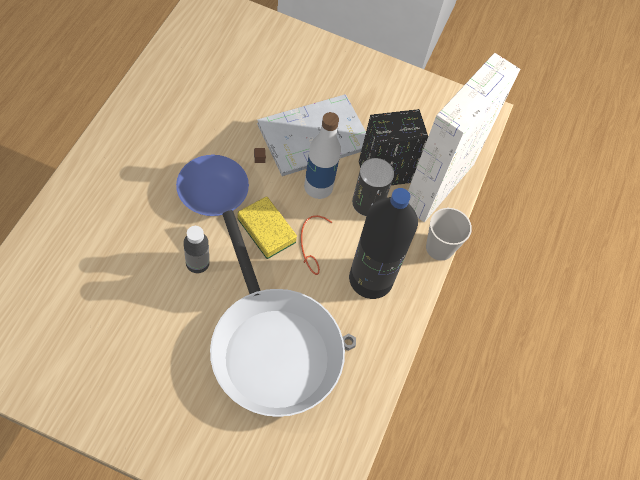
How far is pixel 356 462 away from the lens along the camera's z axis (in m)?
1.373

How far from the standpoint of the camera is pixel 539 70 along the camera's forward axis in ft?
9.870

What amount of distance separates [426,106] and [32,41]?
1717 mm

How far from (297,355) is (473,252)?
1290mm

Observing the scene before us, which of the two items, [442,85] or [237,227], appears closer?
[237,227]

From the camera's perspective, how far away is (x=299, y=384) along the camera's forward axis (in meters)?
1.424

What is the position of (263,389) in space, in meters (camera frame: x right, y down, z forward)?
(-0.101, 0.267, 1.414)

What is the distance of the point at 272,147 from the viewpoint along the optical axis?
64.89 inches

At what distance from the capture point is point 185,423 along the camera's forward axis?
4.514 feet

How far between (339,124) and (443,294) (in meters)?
0.994

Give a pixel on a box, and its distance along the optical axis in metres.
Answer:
[460, 134], 1.349 metres

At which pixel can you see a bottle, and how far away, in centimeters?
[323, 159], 149.3 centimeters

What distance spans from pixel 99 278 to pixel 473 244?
1462 millimetres

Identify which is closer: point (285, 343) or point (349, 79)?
point (285, 343)

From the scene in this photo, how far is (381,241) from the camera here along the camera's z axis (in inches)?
52.13

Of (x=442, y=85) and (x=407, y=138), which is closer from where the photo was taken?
(x=407, y=138)

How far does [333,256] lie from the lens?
1558 millimetres

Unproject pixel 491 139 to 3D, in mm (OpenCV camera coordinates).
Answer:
(376, -220, 1732)

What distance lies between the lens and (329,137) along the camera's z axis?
1.453m
